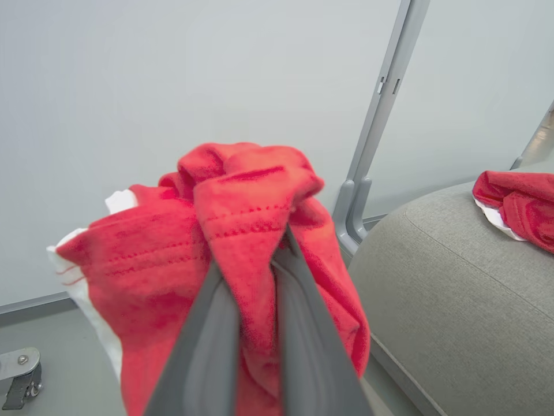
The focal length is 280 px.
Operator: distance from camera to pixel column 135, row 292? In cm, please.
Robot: 8.9
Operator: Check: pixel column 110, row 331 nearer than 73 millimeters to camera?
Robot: no
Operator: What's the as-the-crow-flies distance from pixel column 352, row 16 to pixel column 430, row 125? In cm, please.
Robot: 43.8
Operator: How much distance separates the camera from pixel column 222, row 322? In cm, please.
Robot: 6.6
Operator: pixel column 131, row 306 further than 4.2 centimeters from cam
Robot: yes
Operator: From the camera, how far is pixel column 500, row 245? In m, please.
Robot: 0.415
